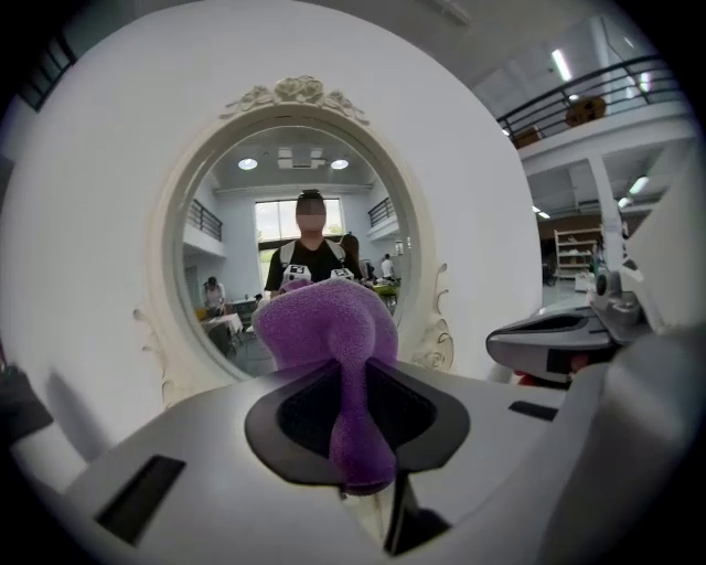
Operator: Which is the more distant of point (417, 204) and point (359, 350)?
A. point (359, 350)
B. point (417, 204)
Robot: B.
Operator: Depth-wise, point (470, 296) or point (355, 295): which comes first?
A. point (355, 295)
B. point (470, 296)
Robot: A.
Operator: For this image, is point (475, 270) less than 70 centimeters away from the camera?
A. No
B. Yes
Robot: B.
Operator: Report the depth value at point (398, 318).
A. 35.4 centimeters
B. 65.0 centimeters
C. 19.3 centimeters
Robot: A.
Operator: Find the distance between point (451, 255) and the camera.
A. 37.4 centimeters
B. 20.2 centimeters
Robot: A.
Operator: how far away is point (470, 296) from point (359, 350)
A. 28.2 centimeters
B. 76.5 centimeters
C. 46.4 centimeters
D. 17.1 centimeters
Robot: C.
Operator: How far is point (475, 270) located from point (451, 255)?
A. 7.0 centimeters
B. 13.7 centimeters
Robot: B.
